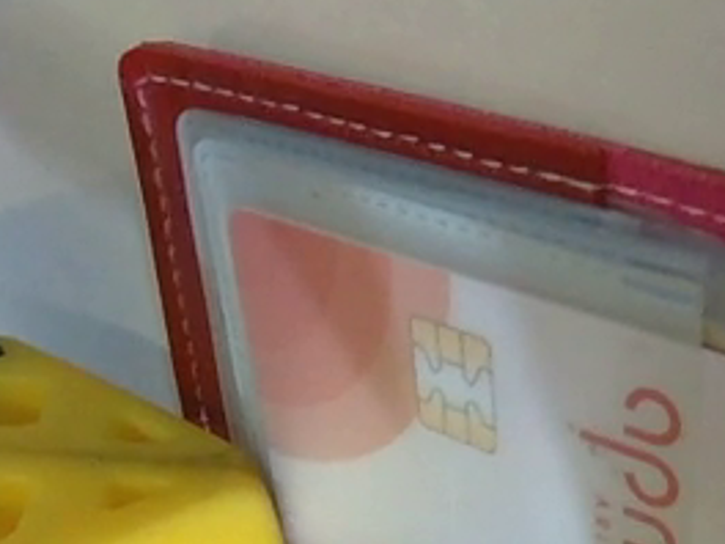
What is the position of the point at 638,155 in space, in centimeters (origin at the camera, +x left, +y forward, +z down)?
(-2.0, 7.8, -0.9)

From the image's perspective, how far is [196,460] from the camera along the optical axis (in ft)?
0.376

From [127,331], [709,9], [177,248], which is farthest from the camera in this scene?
[127,331]

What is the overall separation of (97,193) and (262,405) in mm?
45

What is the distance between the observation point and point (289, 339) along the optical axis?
106mm

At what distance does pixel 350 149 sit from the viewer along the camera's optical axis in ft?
0.319

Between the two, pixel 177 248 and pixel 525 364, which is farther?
pixel 177 248

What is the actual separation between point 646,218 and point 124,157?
77 mm

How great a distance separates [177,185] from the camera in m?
0.118

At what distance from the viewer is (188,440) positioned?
0.117 m

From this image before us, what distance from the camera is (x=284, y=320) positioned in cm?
10.6

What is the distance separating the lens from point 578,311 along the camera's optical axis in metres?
0.079

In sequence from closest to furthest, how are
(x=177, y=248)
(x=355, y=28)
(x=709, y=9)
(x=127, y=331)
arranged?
(x=709, y=9) → (x=355, y=28) → (x=177, y=248) → (x=127, y=331)

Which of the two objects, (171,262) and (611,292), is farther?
(171,262)

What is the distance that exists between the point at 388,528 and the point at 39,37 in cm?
7.5

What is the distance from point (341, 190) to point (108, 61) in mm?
48

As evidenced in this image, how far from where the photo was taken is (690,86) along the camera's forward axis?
0.073 meters

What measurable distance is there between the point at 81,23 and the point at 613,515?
0.279 ft

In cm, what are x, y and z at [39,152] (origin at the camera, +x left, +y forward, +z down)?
(4.1, 15.3, -1.5)

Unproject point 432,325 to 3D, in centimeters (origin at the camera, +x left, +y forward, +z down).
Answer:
(-0.6, 9.1, 0.5)

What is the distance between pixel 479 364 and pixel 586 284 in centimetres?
1.4

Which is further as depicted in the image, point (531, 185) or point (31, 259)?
point (31, 259)

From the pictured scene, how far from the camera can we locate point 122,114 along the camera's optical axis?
0.133 meters
